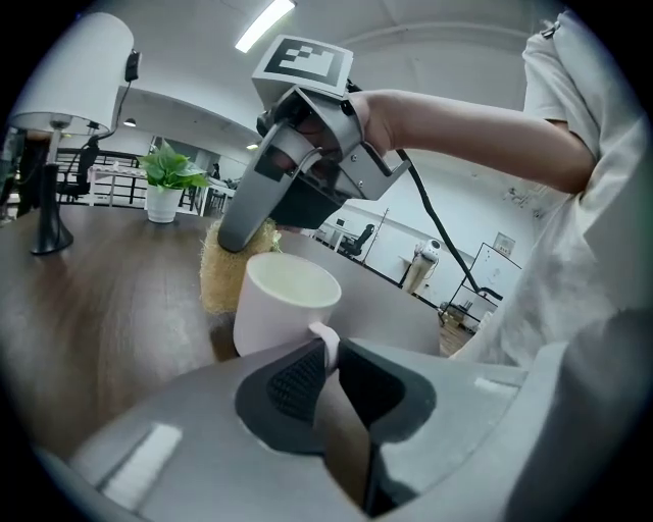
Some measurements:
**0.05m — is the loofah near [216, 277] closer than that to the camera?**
No.

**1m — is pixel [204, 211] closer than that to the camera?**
No.

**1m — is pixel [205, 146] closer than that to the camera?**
No.

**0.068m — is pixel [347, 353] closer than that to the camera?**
No.

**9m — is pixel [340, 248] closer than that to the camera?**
Yes.

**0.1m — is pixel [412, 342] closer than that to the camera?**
No.

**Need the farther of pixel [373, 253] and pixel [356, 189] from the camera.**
Pixel [373, 253].

